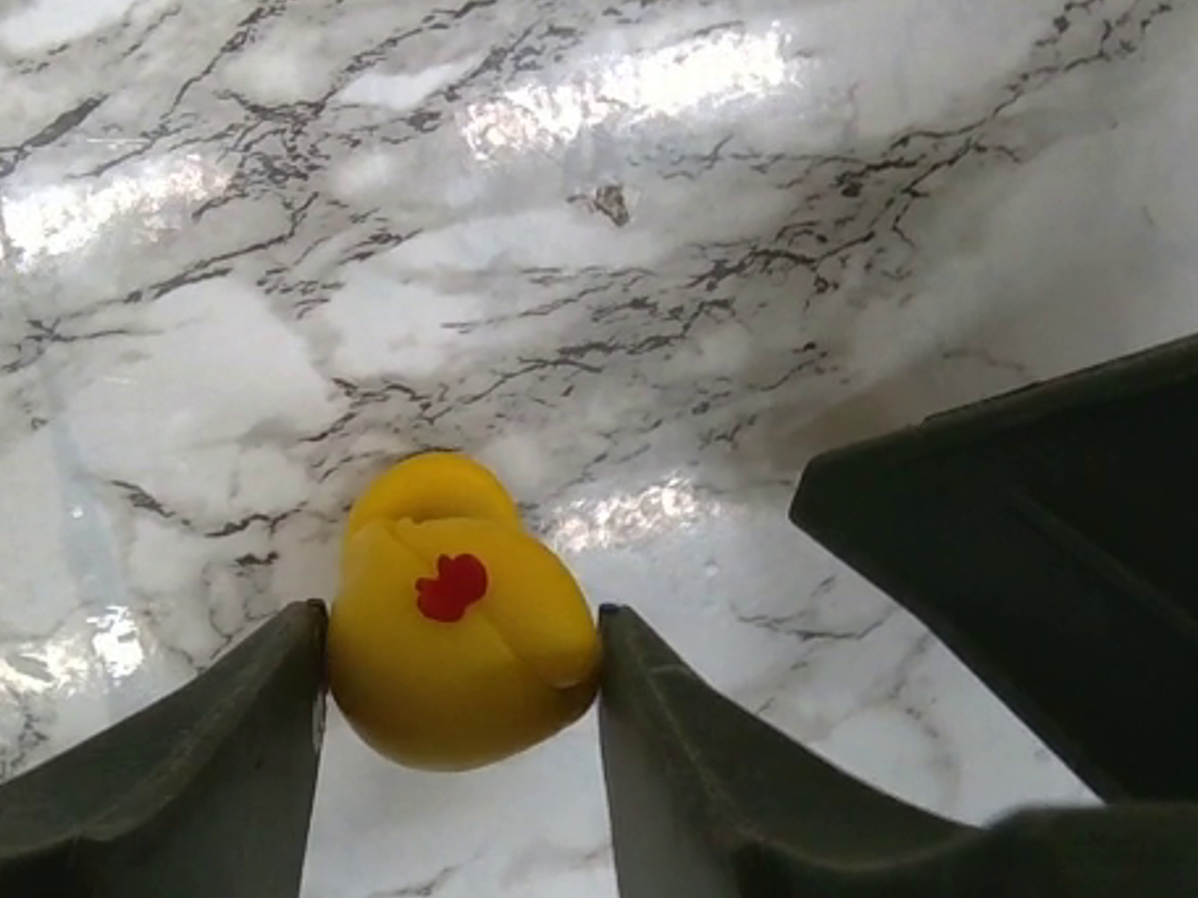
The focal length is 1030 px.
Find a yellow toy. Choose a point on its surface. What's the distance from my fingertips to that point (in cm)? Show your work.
Where the fingertips would meet: pixel (459, 633), depth: about 14.9 cm
Yellow toy: pixel (463, 649), depth: about 12.7 cm
Ahead = object depth - fingertip depth = 12.7 - 14.9 = -2.2 cm
Right of the fingertips: about 0.1 cm
Down from the fingertips: about -0.1 cm
Distance = sqrt(ahead^2 + right^2 + down^2) = sqrt((-2.2)^2 + 0.1^2 + (-0.1)^2) = 2.2 cm
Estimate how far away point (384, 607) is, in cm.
13.1
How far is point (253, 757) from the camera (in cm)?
10.3
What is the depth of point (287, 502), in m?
0.174
